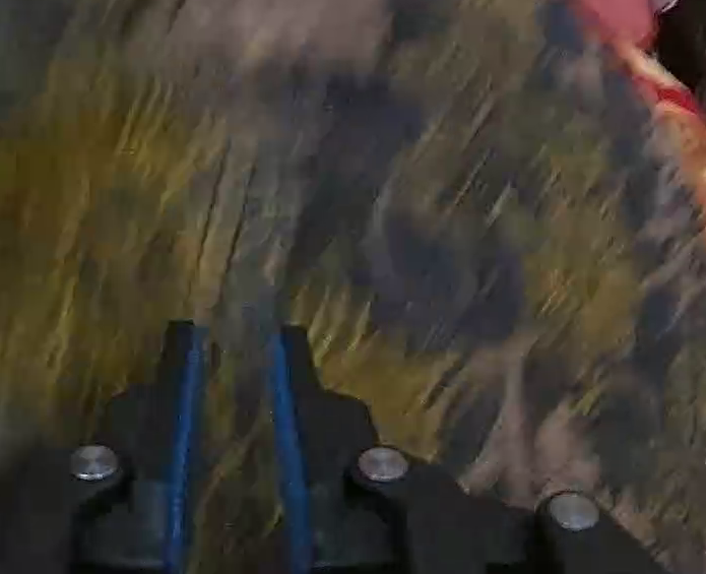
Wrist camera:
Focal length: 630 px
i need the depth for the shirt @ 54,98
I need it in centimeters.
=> 11.2
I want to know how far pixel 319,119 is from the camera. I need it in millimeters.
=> 180
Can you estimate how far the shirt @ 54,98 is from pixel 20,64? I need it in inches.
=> 0.4
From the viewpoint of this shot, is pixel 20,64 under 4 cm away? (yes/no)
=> No
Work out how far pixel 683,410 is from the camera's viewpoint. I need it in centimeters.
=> 30.3
